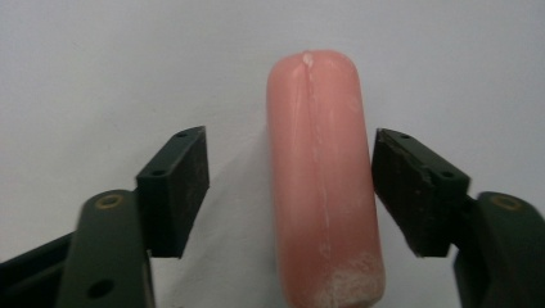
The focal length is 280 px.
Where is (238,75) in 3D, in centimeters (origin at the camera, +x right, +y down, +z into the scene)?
(-1.7, -4.0, 14.0)

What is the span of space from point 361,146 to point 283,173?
0.077 ft

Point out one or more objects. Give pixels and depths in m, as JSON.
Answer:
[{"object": "pink sausage", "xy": [321, 179], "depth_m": 0.076}]

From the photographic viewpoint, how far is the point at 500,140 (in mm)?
135

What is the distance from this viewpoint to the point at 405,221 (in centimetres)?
8.2

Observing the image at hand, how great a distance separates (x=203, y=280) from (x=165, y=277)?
0.017m

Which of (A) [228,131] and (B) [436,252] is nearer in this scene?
(B) [436,252]

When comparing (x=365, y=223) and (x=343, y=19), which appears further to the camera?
(x=343, y=19)

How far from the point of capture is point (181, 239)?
0.261 ft

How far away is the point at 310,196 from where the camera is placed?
0.075 metres

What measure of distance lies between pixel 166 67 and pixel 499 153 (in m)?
0.169

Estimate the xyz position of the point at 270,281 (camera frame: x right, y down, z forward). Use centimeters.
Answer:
(-0.1, 5.6, 12.1)

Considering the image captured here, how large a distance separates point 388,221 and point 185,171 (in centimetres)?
9.3

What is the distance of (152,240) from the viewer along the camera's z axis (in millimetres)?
76

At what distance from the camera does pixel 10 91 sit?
0.138 metres

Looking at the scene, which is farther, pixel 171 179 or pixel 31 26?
pixel 31 26

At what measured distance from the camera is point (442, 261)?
0.408 ft

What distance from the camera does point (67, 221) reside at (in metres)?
0.126
